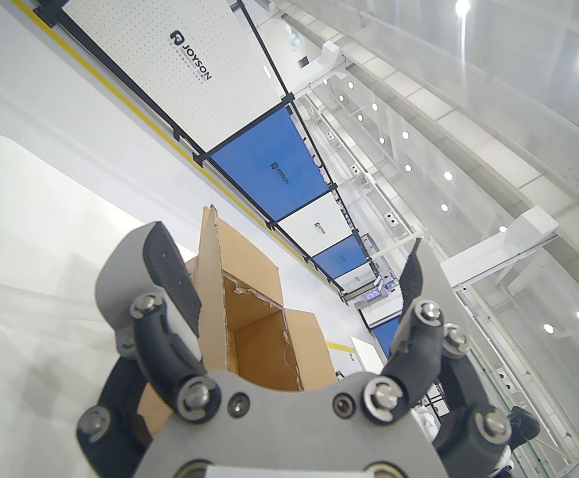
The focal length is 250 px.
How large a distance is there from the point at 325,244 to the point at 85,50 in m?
3.690

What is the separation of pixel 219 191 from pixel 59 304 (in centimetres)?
242.1

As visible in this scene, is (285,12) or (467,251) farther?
(285,12)

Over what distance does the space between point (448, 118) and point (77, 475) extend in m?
9.341

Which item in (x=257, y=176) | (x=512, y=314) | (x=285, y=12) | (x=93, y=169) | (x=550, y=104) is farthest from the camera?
(x=285, y=12)

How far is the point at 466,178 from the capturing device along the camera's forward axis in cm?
731.2

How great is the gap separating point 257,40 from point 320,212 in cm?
225.2

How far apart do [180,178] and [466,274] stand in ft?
23.317

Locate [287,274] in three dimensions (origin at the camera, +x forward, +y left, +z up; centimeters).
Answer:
(328.4, 1.7, -46.6)

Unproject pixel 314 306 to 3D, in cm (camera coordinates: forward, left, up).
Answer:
(370.7, -37.9, -98.9)

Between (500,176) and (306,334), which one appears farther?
(500,176)

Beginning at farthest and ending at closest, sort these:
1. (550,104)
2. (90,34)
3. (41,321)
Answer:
1. (550,104)
2. (90,34)
3. (41,321)

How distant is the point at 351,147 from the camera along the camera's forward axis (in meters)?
9.434

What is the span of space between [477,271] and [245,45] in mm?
7199

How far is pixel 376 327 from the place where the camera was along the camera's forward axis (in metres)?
6.748

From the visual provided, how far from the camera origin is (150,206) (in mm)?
1564

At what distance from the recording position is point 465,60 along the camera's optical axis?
20.751 ft

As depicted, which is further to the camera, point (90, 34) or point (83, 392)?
point (90, 34)

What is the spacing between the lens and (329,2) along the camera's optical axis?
9.271 metres

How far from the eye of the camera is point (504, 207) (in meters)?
6.661

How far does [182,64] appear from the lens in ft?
6.121

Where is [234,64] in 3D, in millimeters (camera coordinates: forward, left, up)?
(1953, 455, 1430)

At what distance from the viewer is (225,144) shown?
2.477 metres
